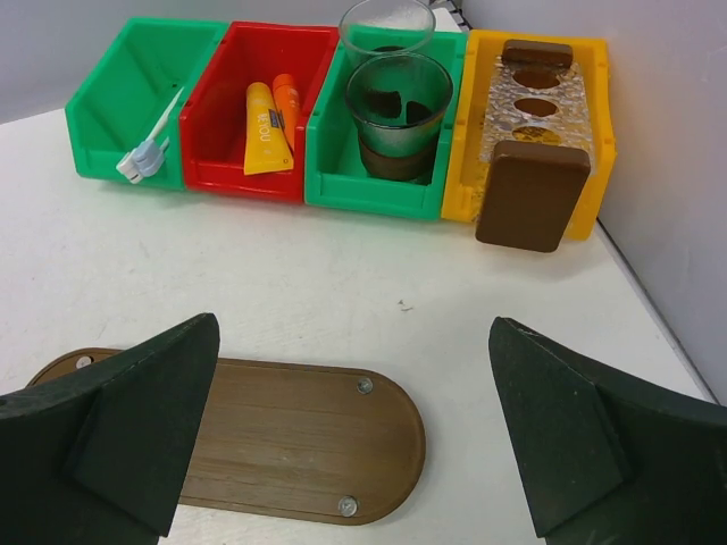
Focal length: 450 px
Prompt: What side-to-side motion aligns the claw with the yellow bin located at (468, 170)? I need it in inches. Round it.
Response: With respect to the gripper tips, the lateral displacement of the yellow bin located at (468, 170) is 4 inches right.

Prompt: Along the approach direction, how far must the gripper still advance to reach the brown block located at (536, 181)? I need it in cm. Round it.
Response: Along where the gripper points, the separation between its tips and the brown block located at (536, 181) is 15 centimeters.

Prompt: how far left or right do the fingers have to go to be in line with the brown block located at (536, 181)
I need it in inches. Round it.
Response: The left/right displacement of the brown block located at (536, 181) relative to the tool tip is 5 inches right.

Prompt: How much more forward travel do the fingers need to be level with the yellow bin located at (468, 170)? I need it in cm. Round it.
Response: The axial distance from the jaws to the yellow bin located at (468, 170) is 21 centimeters.

